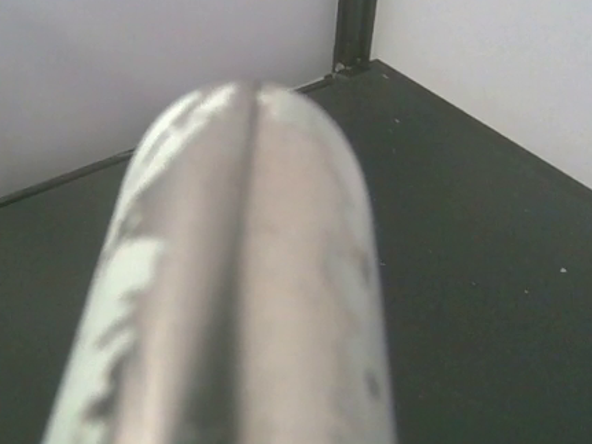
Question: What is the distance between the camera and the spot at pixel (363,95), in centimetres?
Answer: I'd estimate 58.6 cm.

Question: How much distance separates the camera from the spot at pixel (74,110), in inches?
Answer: 20.8 in or so.

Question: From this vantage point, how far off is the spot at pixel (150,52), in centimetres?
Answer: 54.3 cm, roughly.

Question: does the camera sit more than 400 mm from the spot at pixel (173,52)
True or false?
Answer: True

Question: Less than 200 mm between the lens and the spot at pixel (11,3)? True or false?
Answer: False

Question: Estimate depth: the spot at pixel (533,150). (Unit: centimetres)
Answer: About 54.4 cm.

